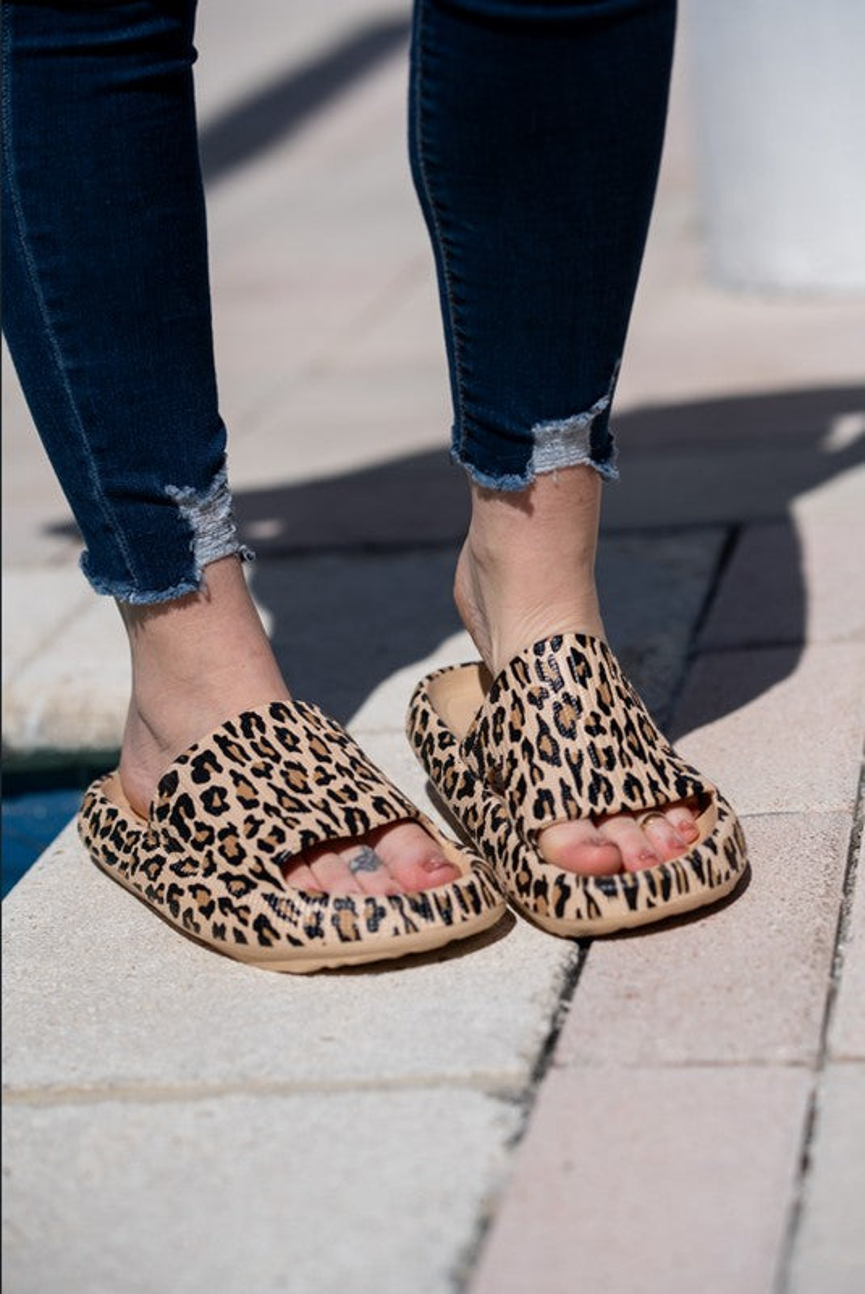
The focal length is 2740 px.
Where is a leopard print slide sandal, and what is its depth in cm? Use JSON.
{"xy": [261, 830], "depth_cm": 153.9}
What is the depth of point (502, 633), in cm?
160.7
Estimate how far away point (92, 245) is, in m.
1.515
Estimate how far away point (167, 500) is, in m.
1.562
